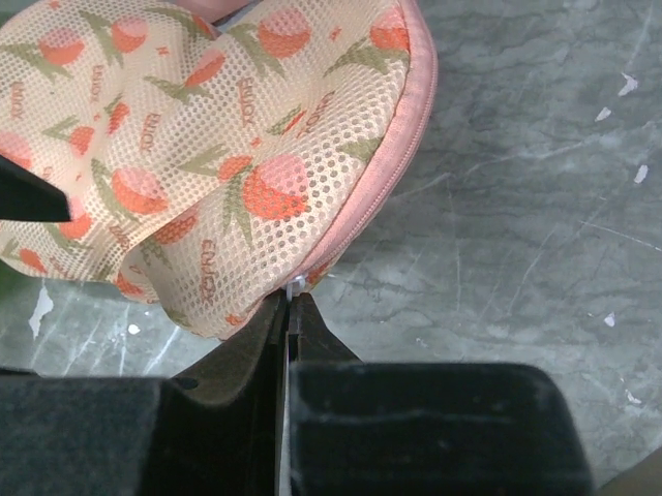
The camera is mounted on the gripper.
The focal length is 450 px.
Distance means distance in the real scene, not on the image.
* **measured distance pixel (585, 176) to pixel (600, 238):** 2.9 cm
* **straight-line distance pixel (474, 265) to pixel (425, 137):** 6.9 cm
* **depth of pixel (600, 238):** 21.1 cm
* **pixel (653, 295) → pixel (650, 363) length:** 3.1 cm
